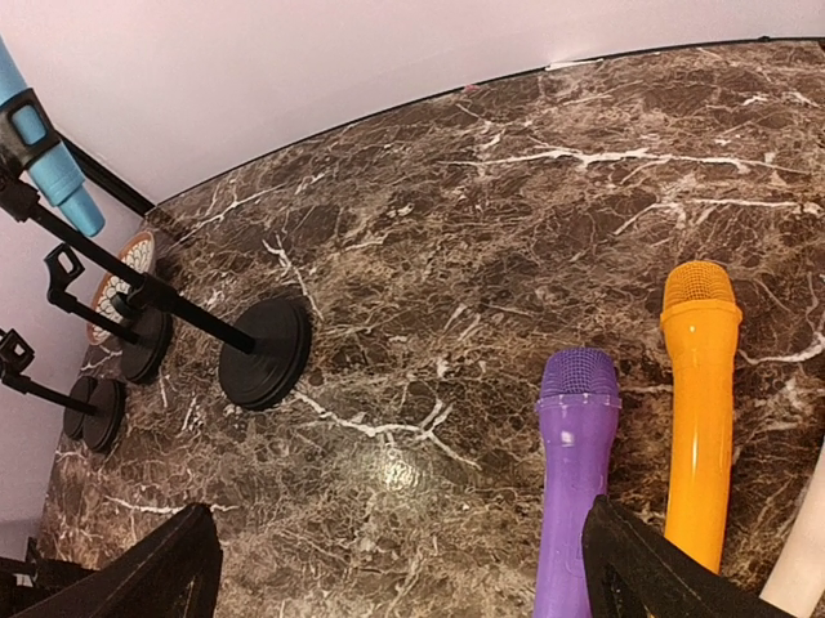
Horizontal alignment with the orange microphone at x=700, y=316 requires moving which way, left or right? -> right
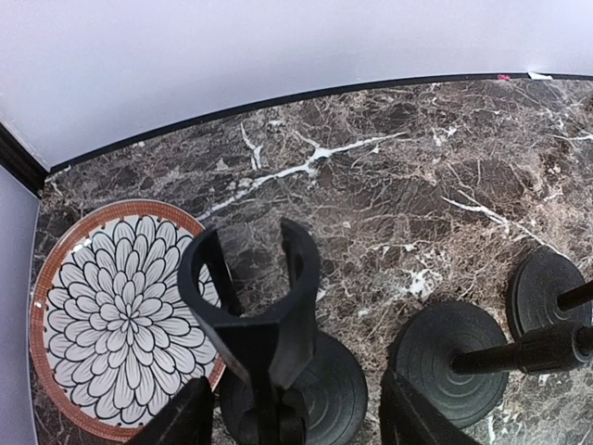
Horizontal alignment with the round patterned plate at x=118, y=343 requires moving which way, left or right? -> left
